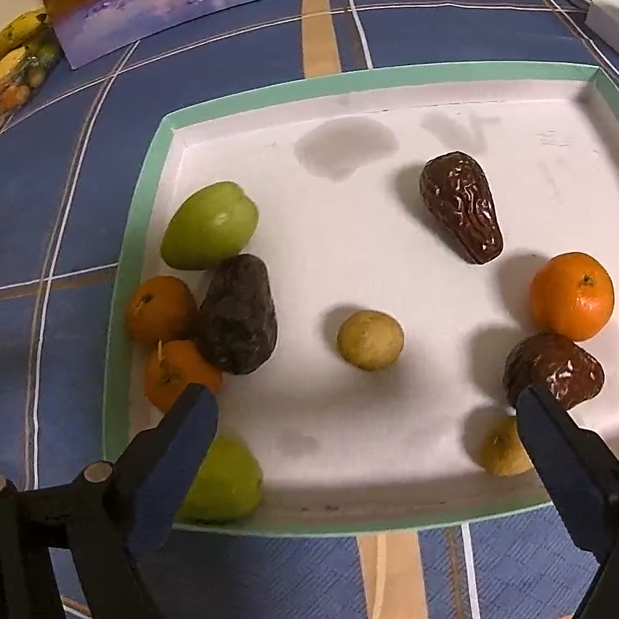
Edge to edge, the small yellow-green lime at (367, 337) spans 2.6 cm.
The segment joining the small yellow-green lime at (367, 337) and the tray at (356, 451) has a length of 5.0 cm.
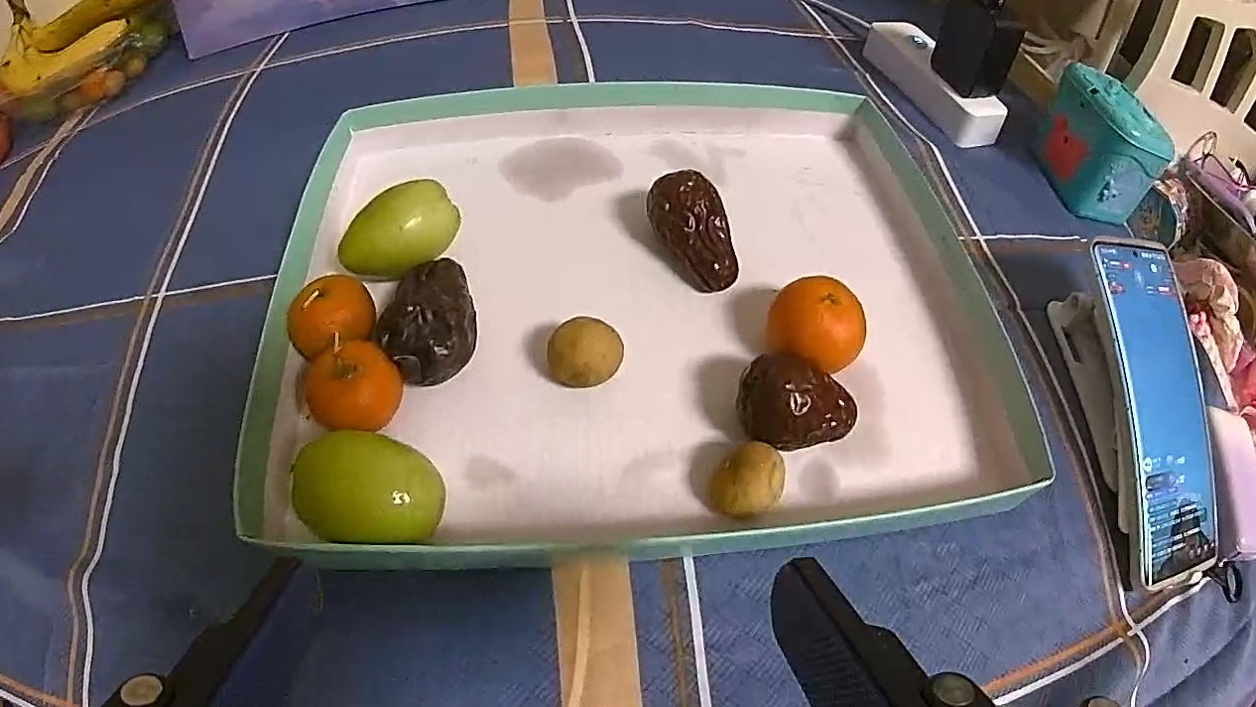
Edge to edge, the green fruit at (359, 488) spans 3.5 cm.
The segment joining the green fruit at (359, 488) and the dark date at (685, 210) has a length of 16.4 cm.
